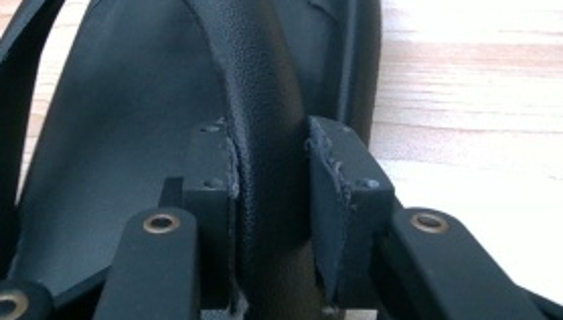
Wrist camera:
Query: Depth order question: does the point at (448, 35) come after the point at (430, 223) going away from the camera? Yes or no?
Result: Yes
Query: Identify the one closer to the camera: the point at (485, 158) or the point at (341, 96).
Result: The point at (341, 96), it seems.
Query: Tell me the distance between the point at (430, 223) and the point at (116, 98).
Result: About 124 mm, straight-line.
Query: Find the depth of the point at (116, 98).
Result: The camera is 158 mm from the point at (116, 98).
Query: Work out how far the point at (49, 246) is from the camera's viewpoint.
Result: Roughly 148 mm from the viewpoint.
